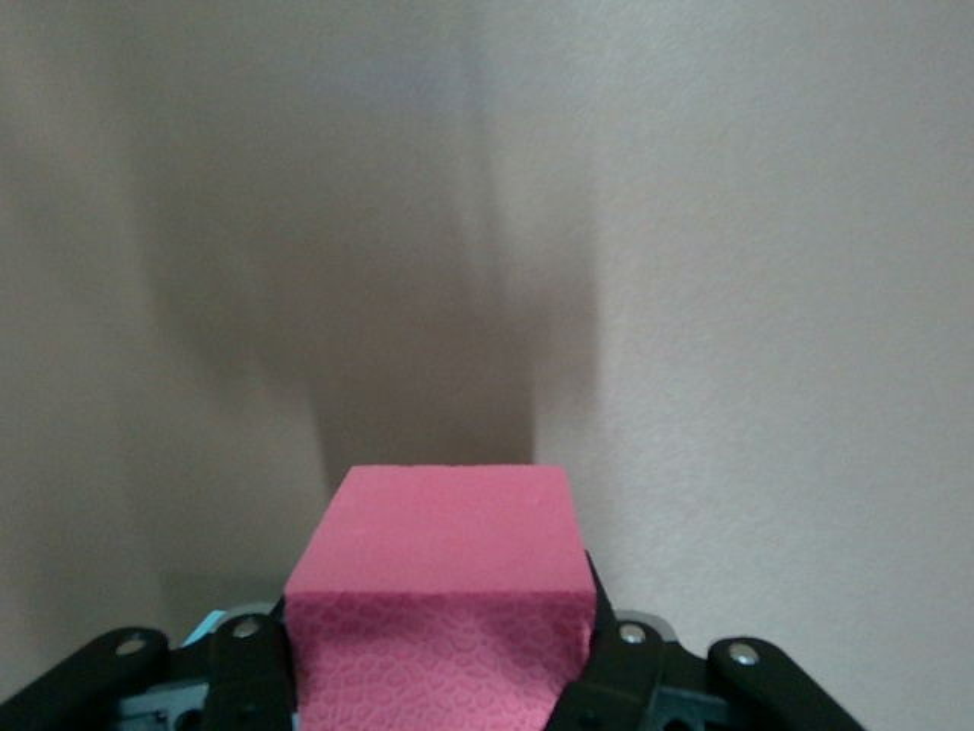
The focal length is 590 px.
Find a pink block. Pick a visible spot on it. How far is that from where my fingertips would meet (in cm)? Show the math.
Where the fingertips would meet: at (454, 595), depth ≈ 16.4 cm
Pink block: at (442, 593), depth ≈ 10.9 cm
Forward = object depth - fingertip depth = 10.9 - 16.4 = -5.5 cm
Right of the fingertips ≈ 0.1 cm
Down from the fingertips ≈ -2.1 cm
Total distance = √(forward² + right² + down²) = √((-5.5)² + 0.1² + (-2.1)²) = 5.9 cm
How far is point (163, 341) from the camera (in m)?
0.203
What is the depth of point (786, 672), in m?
0.100
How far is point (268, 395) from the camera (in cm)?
20.4
